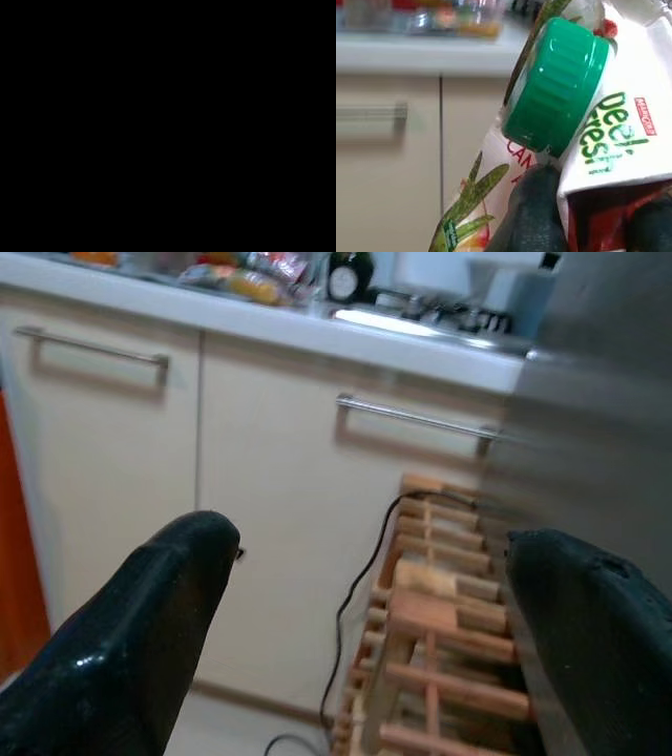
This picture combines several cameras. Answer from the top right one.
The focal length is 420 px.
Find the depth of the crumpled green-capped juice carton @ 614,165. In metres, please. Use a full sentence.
The crumpled green-capped juice carton @ 614,165 lies at roughly 0.069 metres from the camera.
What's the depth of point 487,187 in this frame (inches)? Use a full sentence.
Point 487,187 has a depth from the camera of 5.0 inches.
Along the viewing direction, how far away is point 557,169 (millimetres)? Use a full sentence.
From the viewpoint of this photo, point 557,169 is 84 millimetres away.
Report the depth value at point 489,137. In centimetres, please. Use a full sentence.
In camera coordinates, point 489,137 has a depth of 13.6 centimetres.
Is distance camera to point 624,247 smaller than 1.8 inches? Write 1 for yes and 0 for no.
0
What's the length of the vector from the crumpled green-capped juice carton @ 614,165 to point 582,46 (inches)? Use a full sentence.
A string stretched from the crumpled green-capped juice carton @ 614,165 to point 582,46 would measure 1.0 inches.
